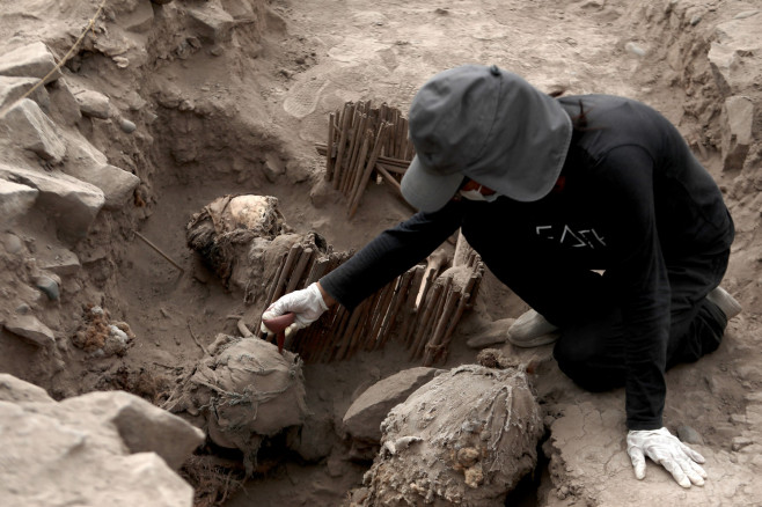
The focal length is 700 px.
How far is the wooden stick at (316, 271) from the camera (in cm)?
294.2
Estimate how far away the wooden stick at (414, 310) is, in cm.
310.4
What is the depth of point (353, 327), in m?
3.10
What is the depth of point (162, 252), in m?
3.60
